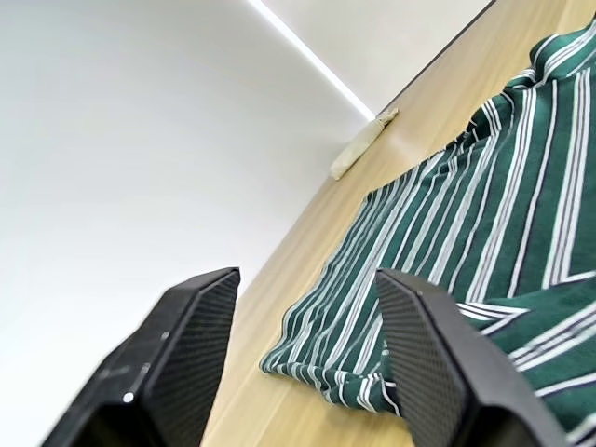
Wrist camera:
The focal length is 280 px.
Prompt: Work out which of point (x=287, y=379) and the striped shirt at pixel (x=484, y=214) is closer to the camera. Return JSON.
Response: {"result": "striped shirt at pixel (x=484, y=214)"}

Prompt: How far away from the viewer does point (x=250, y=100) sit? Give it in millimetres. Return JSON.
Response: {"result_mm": 833}

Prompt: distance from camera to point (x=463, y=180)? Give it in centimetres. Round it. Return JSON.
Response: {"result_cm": 26}

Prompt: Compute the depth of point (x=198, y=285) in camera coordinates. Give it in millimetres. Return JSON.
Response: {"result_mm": 76}

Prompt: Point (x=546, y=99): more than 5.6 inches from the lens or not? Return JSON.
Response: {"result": true}

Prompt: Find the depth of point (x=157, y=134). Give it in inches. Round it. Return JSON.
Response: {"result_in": 28}

